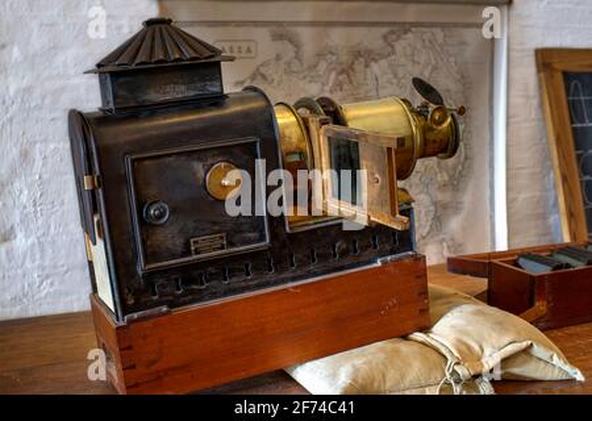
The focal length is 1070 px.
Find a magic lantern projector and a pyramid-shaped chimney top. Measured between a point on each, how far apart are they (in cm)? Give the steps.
Magic lantern projector: pixel (191, 188), depth ≈ 126.8 cm
Pyramid-shaped chimney top: pixel (159, 69), depth ≈ 127.5 cm
Gap across the image ≈ 14.7 cm
Depth gap = 127.5 − 126.8 = 0.7 cm
Straight-line distance = √(gap across the image² + depth gap²) = √(14.7² + 0.7²) = 14.7 cm
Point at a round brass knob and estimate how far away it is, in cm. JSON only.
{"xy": [222, 180], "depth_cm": 127.7}
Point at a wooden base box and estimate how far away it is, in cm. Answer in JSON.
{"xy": [262, 329], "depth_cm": 131.4}
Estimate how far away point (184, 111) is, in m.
1.271
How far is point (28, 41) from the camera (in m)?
1.640
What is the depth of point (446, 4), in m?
1.877
